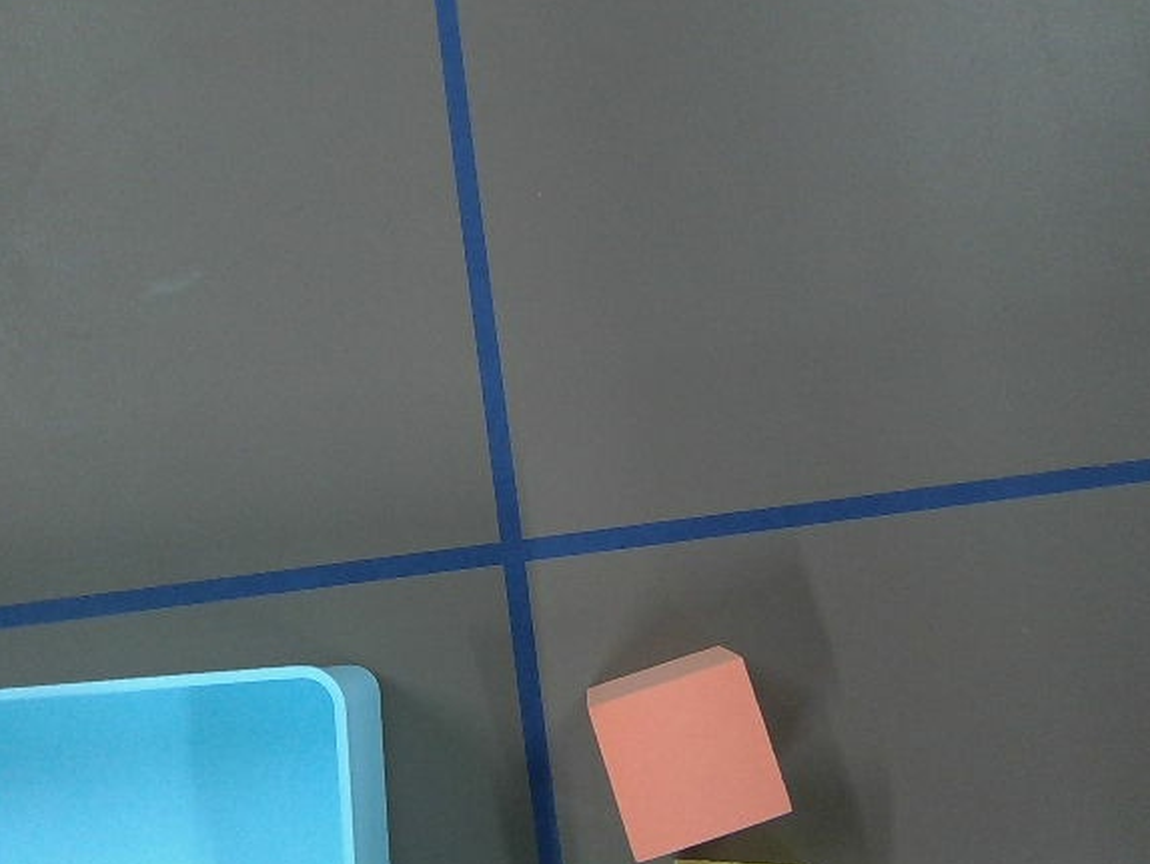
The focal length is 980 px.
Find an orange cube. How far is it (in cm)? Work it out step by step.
Location: (680, 726)
Opposite edges: (609, 776), (766, 725)
Size in the image = sqrt((766 - 609)^2 + (776 - 725)^2) = 165 px
True size: about 6.1 cm
Depth = focal length * true size / size in the image = 980 * 6.1 / 165 = 36.2 cm
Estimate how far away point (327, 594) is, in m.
0.431
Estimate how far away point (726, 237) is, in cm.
44.9
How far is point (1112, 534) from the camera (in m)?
0.434
